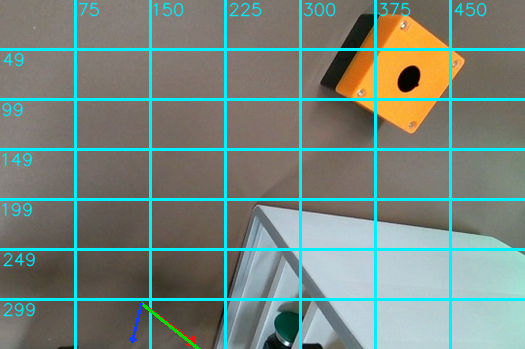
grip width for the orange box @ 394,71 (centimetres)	9.8
